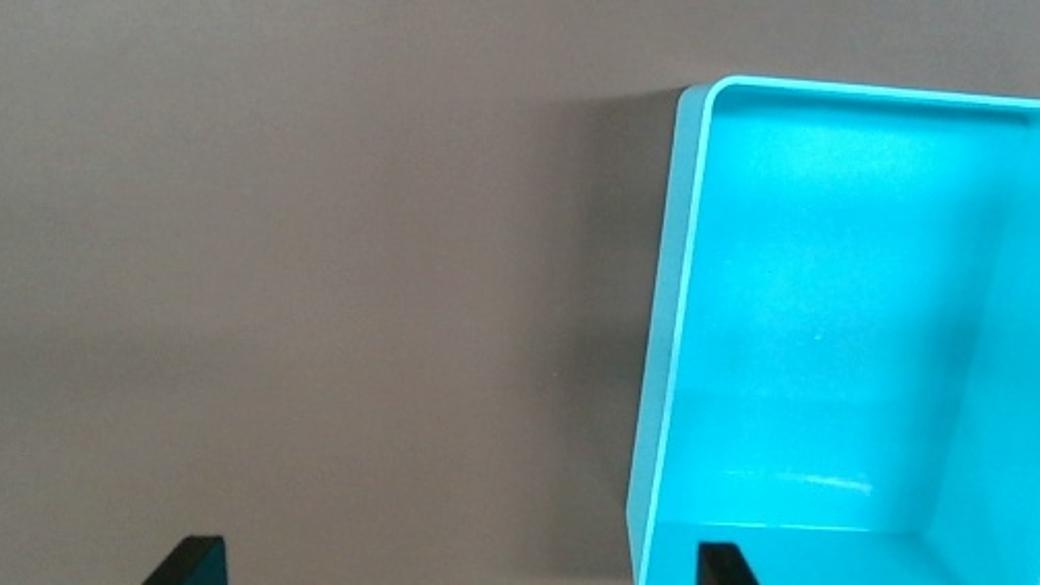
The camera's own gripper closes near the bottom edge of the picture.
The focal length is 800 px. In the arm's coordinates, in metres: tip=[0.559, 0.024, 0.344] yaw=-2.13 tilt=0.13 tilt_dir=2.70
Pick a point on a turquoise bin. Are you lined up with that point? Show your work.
Turquoise bin: at (900, 269)
Spot straight below the gripper: (489, 225)
Offset right in the image ≈ 0.265 m
Offset up in the image ≈ -0.033 m
Image right, in the arm's axes = (cos(yaw), sin(yaw)) = (cos(-2.13), sin(-2.13)) = (-0.531, -0.848)
Image up, in the arm's axes = (-sin(yaw), cos(yaw)) = (0.848, -0.531)
Move = offset right × image right + offset up × image up = 0.265 × (-0.531, -0.848) + (-0.033) × (0.848, -0.531) = (-0.169, -0.207) m
Goal = tip + move = (0.559, 0.024) + (-0.169, -0.207) = (0.390, -0.183) m
Distance to move = √((-0.169)² + (-0.207)²) = 0.267 m
Lined up (within 0.02 m)? 0.267 ≥ 0.02, so no
